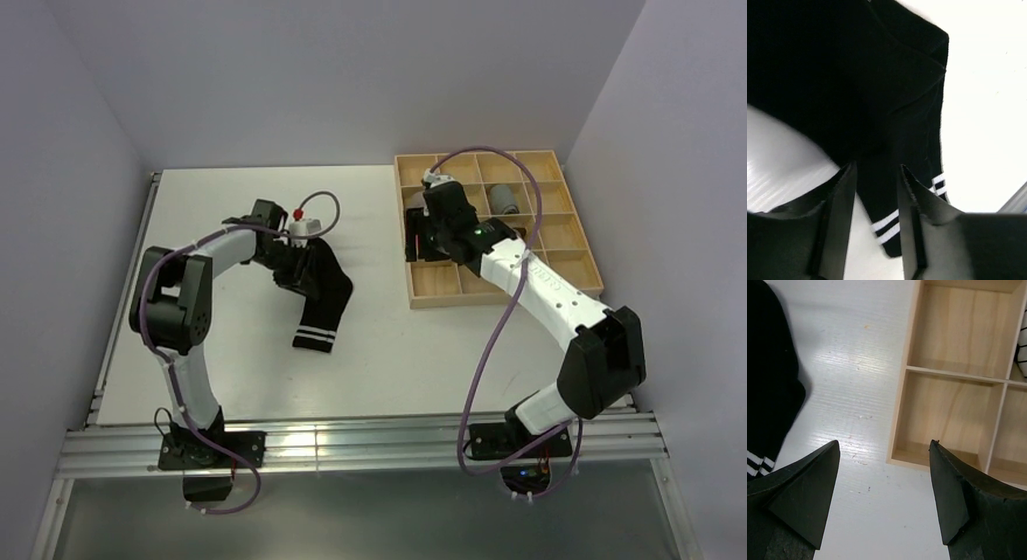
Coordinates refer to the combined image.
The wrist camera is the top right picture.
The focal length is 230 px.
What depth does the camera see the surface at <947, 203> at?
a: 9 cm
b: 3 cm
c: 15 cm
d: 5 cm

a: 9 cm

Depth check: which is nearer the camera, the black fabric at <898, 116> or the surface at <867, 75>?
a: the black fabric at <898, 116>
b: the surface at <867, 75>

b: the surface at <867, 75>

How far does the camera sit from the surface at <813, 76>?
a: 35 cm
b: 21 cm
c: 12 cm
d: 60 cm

c: 12 cm

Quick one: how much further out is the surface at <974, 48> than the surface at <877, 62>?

4 cm

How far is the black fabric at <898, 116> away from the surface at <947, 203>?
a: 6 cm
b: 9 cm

b: 9 cm

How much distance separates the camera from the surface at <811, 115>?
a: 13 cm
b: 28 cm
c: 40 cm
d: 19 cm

a: 13 cm

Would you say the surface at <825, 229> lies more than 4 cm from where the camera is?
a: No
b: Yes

b: Yes

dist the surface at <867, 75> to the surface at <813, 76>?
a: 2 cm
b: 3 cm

b: 3 cm

